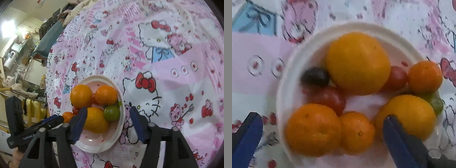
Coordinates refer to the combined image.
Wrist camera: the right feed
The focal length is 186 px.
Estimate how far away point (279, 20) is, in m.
0.19
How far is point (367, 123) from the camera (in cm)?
16.3
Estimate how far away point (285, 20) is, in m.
0.19
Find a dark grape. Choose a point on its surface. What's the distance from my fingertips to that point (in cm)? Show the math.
Where the fingertips would meet: pixel (321, 115), depth ≈ 13.1 cm
Dark grape: pixel (315, 76), depth ≈ 17.3 cm
Forward = object depth - fingertip depth = 17.3 - 13.1 = 4.2 cm
Right of the fingertips ≈ -0.6 cm
Down from the fingertips ≈ -2.6 cm
Distance = √(forward² + right² + down²) = √(4.2² + (-0.6)² + (-2.6)²) = 5.0 cm
